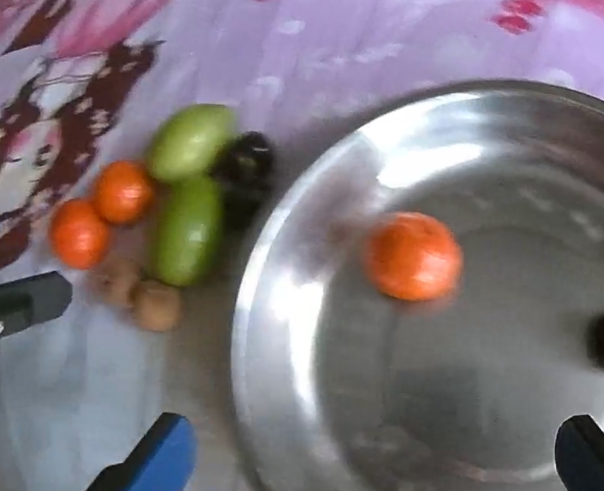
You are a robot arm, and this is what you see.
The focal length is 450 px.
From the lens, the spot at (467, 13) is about 0.240 m away.
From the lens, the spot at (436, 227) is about 0.175 m away.
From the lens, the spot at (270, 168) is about 0.227 m away.
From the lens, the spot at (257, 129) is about 0.245 m away.
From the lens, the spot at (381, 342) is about 0.190 m away.
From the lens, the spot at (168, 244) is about 0.209 m away.
